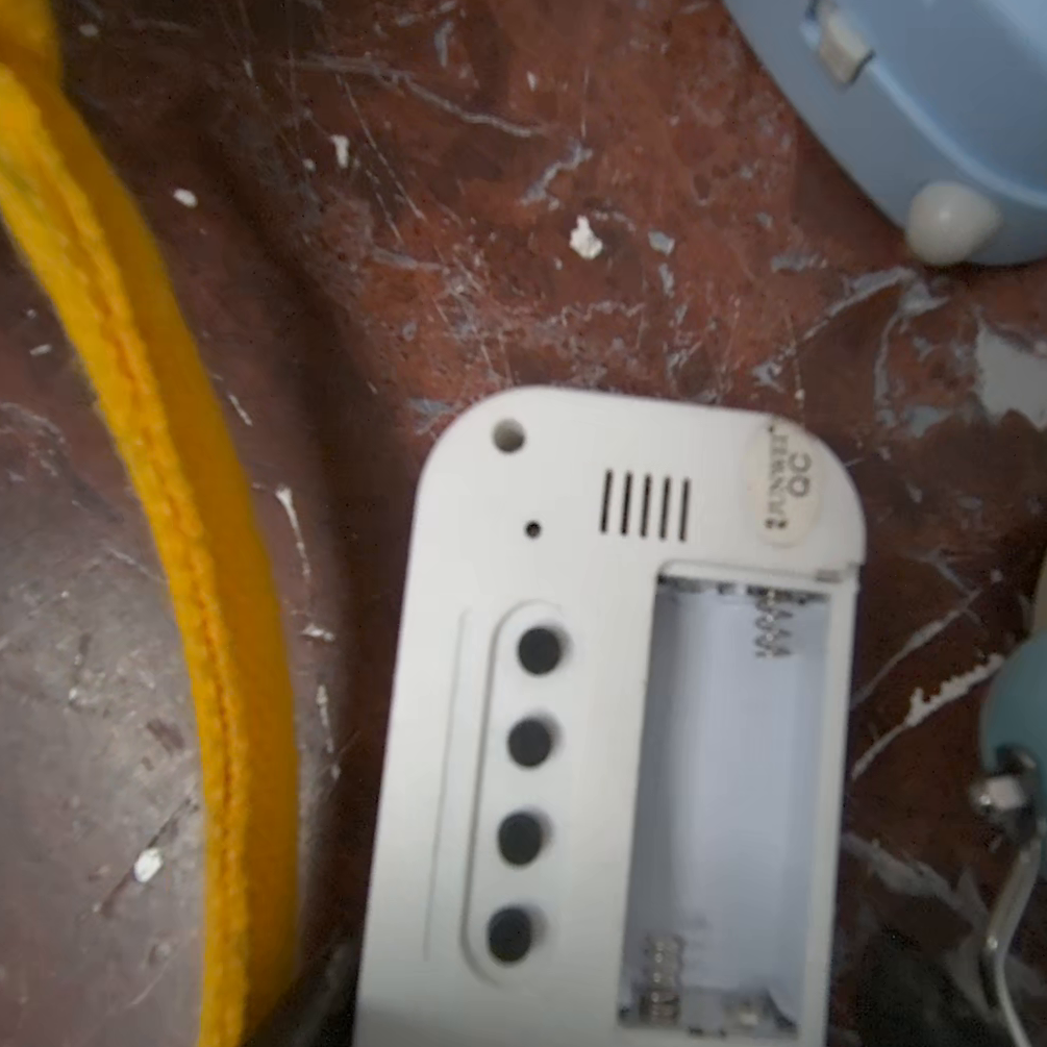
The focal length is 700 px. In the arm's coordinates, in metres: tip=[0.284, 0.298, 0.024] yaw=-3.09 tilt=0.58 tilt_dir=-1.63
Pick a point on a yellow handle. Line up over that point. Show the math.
Yellow handle: pixel (208, 538)
Where the gripper would land: (622, 957)
Gap right in the image ≈ -0.050 m
Gap up in the image ≈ 0.051 m
Image right, in the arm's axes = (cos(yaw), sin(yaw)) = (cos(-3.09), sin(-3.09)) = (-0.999, -0.052)
Image up, in the arm's axes = (-sin(yaw), cos(yaw)) = (0.052, -0.999)
Move = gap right × image right + gap up × image up = -0.050 × (-0.999, -0.052) + 0.051 × (0.052, -0.999) = (0.053, -0.048) m
Target = tip + move = (0.284, 0.298) + (0.053, -0.048) = (0.337, 0.250) m
Distance to move = √(0.053² + (-0.048)²) = 0.072 m
Lined up before moving (within 0.02 m)? 0.072 ≥ 0.02, so no
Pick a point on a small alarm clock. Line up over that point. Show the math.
Small alarm clock: pixel (615, 738)
Where the gripper would land: (622, 957)
Gap right in the image ≈ -0.002 m
Gap up in the image ≈ 0.029 m
Image right, in the arm's axes = (cos(yaw), sin(yaw)) = (cos(-3.09), sin(-3.09)) = (-0.999, -0.052)
Image up, in the arm's axes = (-sin(yaw), cos(yaw)) = (0.052, -0.999)
Move = gap right × image right + gap up × image up = -0.002 × (-0.999, -0.052) + 0.029 × (0.052, -0.999) = (0.004, -0.029) m
Target = tip + move = (0.284, 0.298) + (0.004, -0.029) = (0.288, 0.269) m
Distance to move = √(0.004² + (-0.029)²) = 0.029 m
Lined up before moving (within 0.02 m)? 0.029 ≥ 0.02, so no
